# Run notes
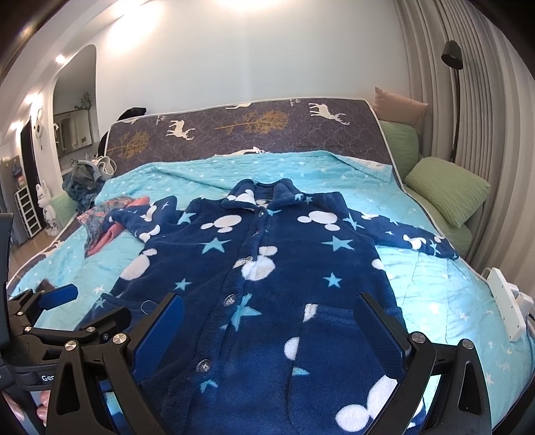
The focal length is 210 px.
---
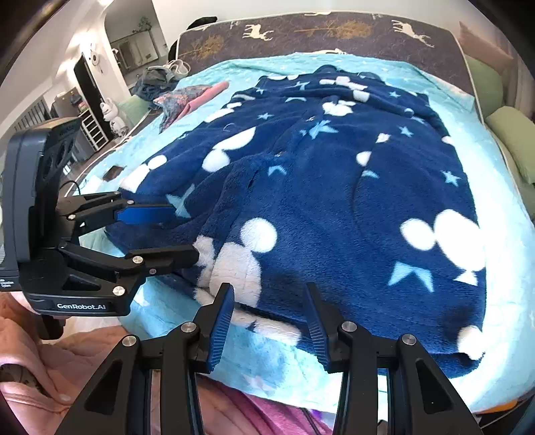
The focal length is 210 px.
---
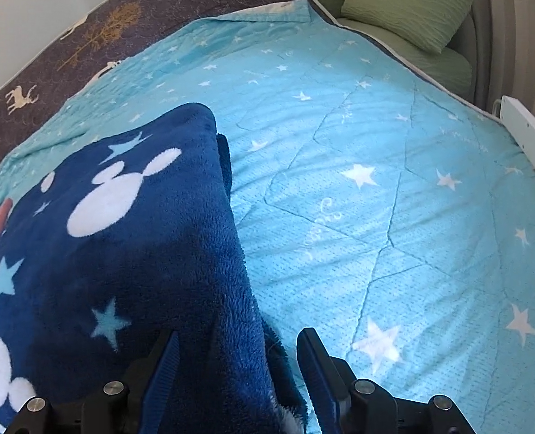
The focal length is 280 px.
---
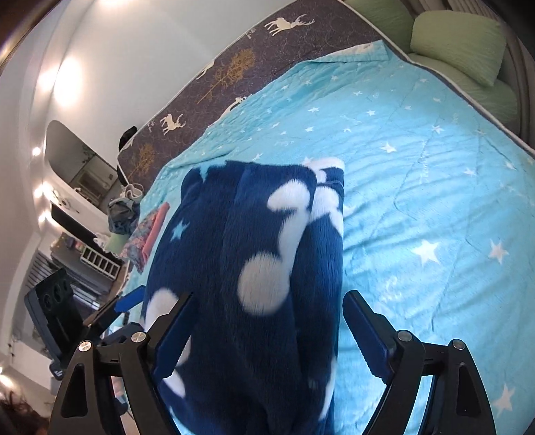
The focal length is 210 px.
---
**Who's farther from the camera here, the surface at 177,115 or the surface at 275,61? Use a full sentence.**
Seen from the camera, of the surface at 177,115 and the surface at 275,61 the further one is the surface at 177,115.

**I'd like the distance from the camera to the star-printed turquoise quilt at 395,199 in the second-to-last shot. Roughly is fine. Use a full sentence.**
The estimated depth of the star-printed turquoise quilt at 395,199 in the second-to-last shot from the camera is 20 cm.

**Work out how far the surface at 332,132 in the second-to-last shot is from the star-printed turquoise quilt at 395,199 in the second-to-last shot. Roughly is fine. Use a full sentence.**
The surface at 332,132 in the second-to-last shot and the star-printed turquoise quilt at 395,199 in the second-to-last shot sit about 11 cm from each other.

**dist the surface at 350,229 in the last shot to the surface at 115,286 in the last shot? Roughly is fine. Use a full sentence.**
A straight line from the surface at 350,229 in the last shot to the surface at 115,286 in the last shot would be 466 cm long.

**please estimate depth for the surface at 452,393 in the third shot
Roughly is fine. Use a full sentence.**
Looking through the camera, the surface at 452,393 in the third shot is about 10 cm away.

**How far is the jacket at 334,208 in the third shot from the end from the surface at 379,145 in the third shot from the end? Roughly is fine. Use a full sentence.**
Going straight from the jacket at 334,208 in the third shot from the end to the surface at 379,145 in the third shot from the end covers 10 cm.

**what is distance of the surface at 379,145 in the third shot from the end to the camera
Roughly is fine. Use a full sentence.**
Along the camera's viewing axis, the surface at 379,145 in the third shot from the end is 18 cm out.

